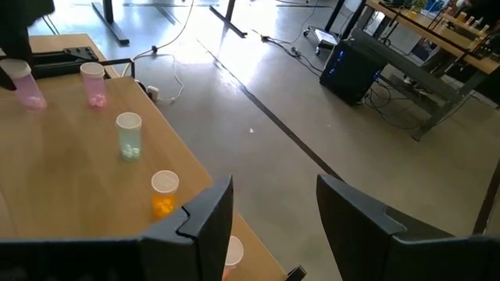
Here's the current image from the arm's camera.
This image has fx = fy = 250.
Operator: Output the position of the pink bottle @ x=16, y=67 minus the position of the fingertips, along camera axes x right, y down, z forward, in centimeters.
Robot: (-28.2, -10.1, 17.5)
